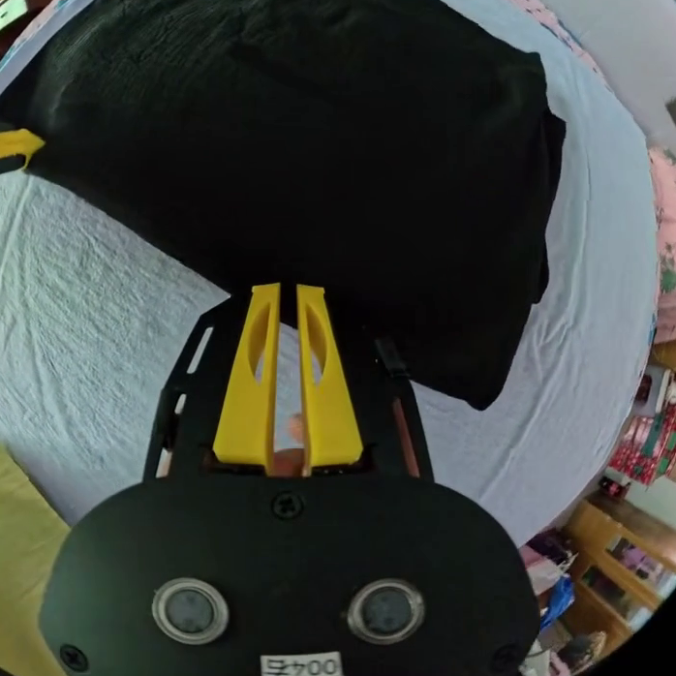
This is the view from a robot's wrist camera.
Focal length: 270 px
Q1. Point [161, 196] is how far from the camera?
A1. 16.3 cm.

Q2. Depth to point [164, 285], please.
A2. 19.4 cm.

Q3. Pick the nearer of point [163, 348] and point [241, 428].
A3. Point [241, 428].

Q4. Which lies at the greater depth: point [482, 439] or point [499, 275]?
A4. Point [482, 439].

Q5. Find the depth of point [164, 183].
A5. 16.0 cm.

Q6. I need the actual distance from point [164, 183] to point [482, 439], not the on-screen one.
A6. 39.7 cm.

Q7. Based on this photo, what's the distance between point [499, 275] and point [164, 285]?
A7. 29.2 cm.

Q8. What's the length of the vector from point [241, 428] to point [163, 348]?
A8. 18.6 cm.

